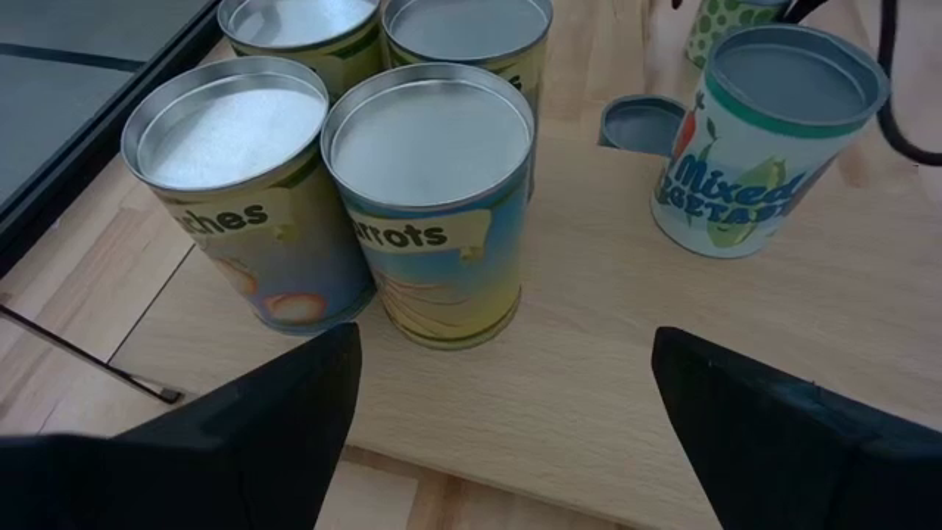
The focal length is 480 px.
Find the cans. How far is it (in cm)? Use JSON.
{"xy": [426, 192], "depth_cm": 13.9}
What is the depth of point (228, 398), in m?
0.069
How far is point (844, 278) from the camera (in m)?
0.233
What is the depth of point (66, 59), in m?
2.097
